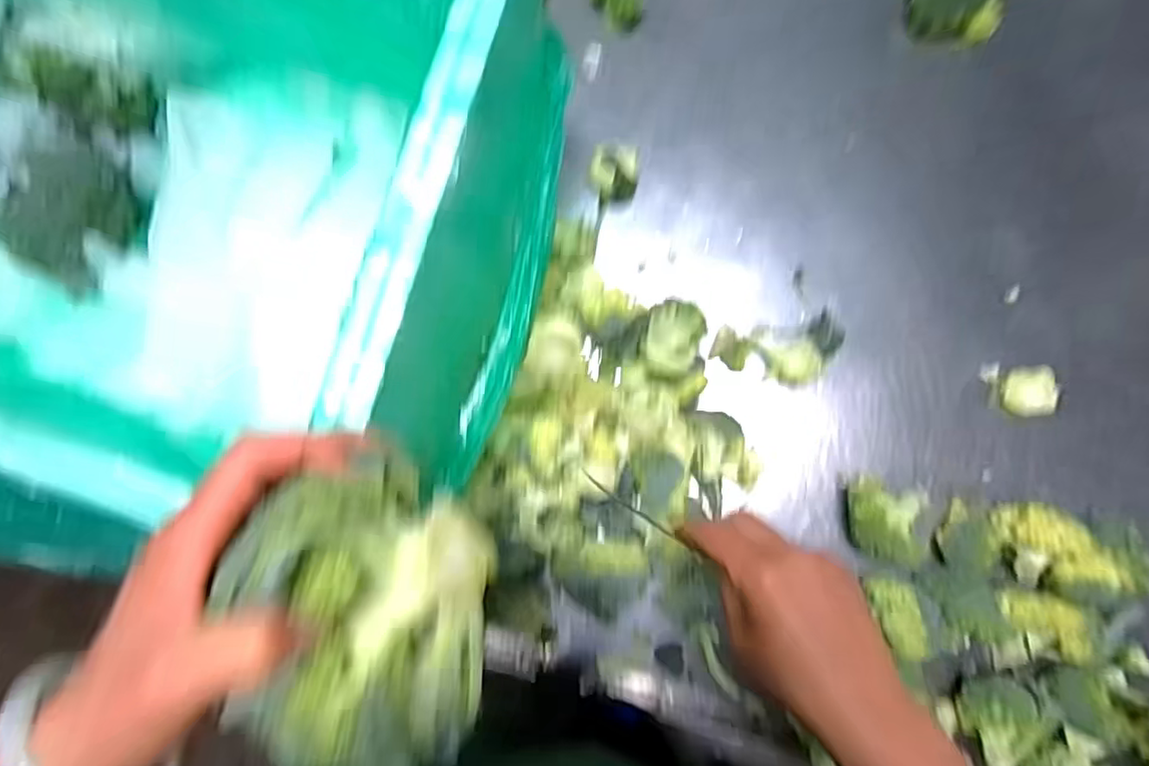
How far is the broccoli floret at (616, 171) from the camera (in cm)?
60.5
